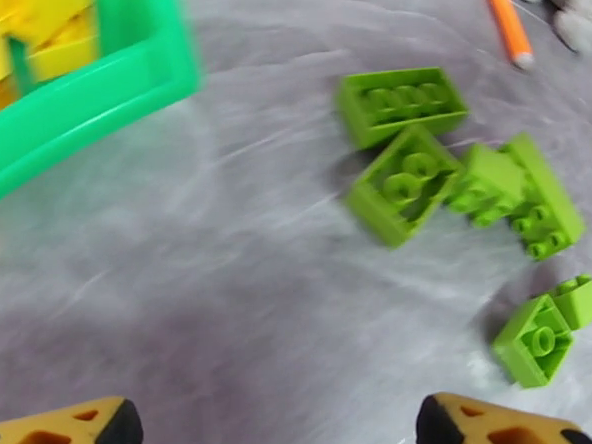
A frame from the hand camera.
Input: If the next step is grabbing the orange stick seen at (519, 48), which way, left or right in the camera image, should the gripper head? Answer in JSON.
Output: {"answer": "right"}
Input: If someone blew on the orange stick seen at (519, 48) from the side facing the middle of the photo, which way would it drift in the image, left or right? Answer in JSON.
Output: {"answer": "right"}
